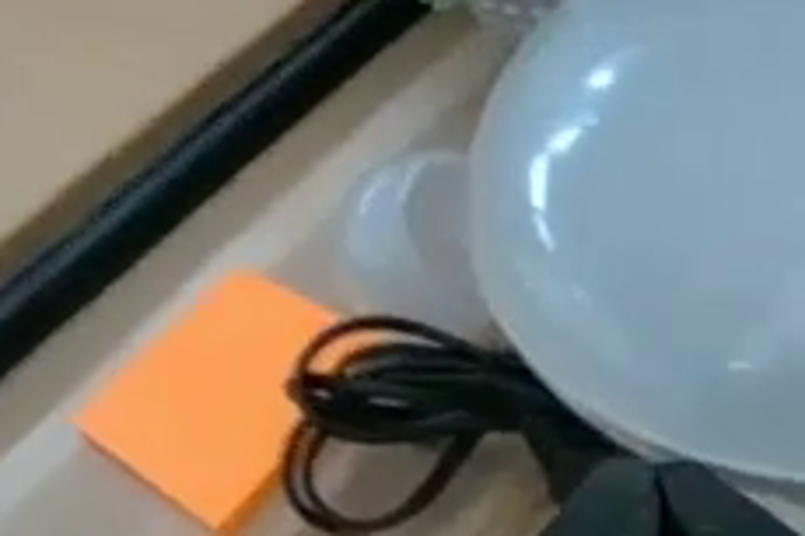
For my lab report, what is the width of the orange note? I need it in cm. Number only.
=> 7.5
